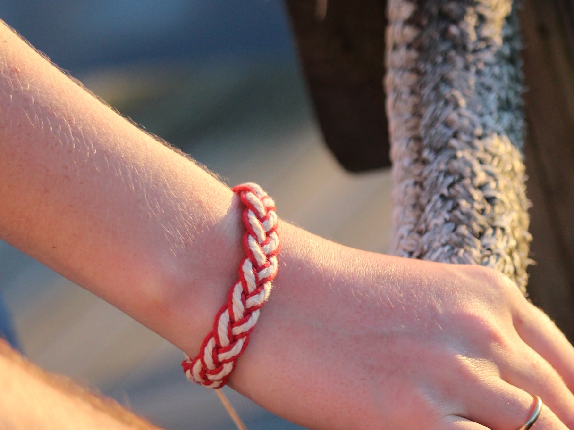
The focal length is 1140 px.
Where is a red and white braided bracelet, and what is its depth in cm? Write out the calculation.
Pixel: (240, 293)
Opposite edges: (212, 386), (269, 196)
Size in the image = sqrt((269 - 212)^2 + (386 - 196)^2) = 198 px
Real size: about 6.3 cm
Depth = focal length * real size / size in the image = 1140 * 6.3 / 198 = 36.3 cm
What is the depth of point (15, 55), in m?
0.37
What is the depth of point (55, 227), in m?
0.37
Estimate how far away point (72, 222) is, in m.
0.37
